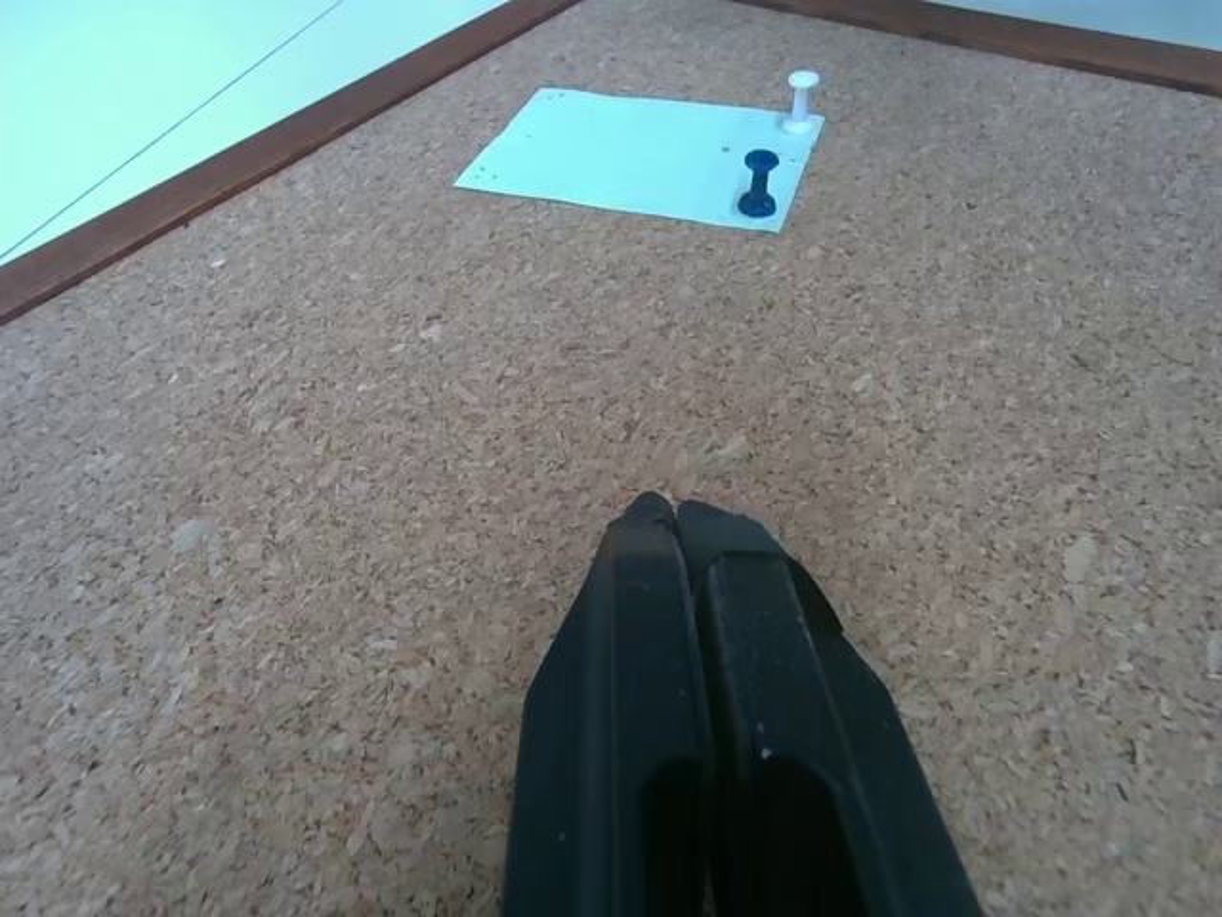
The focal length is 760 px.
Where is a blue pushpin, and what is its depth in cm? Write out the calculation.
Location: (762, 186)
Endpoints: (755, 216), (758, 149)
Size in pixels = √((758 - 755)² + (216 - 149)²) = 67 px
True size ≈ 1.3 cm
Distance from the camera = focal length × true size / size in pixels = 760 × 1.3 / 67 = 14.7 cm
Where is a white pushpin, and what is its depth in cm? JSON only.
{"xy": [802, 92], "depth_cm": 17.1}
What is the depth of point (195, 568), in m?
0.111
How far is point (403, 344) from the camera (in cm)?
14.0
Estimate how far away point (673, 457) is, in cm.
11.8
